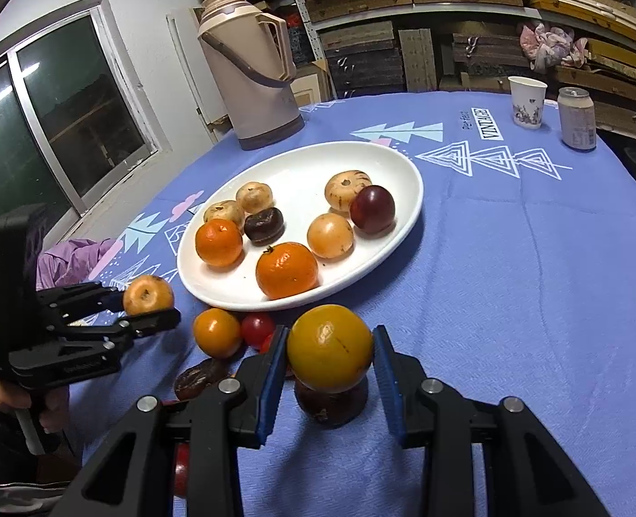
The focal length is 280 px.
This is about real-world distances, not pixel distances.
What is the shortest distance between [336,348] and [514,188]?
271 mm

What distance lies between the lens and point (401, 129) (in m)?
0.417

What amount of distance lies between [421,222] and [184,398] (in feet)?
0.790

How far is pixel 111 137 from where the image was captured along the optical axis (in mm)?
1079

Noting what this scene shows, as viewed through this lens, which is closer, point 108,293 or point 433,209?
point 108,293

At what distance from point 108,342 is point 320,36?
157.4 cm

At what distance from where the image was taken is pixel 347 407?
0.133 meters

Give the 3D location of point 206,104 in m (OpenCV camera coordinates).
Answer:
(-0.683, -0.934, 1.407)

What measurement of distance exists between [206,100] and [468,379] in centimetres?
180.7

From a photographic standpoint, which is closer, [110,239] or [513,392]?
[513,392]

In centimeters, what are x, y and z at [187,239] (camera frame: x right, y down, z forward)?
(-14.5, -2.2, 28.5)

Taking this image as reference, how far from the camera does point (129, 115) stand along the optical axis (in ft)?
3.661

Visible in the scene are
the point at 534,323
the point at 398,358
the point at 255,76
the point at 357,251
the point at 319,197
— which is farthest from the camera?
the point at 255,76

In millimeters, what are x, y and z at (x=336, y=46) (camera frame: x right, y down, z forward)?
(80, -1101, 1131)

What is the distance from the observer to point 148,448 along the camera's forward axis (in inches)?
1.80

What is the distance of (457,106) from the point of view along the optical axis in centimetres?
45.2

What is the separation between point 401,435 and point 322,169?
32.8 centimetres

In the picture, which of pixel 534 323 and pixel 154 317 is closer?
pixel 534 323

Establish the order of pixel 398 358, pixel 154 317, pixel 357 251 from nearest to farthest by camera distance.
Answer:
1. pixel 398 358
2. pixel 154 317
3. pixel 357 251

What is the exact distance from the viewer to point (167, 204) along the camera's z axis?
484 millimetres

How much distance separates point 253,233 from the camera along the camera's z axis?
264 mm

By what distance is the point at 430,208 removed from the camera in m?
0.253

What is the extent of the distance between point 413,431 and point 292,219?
0.255m
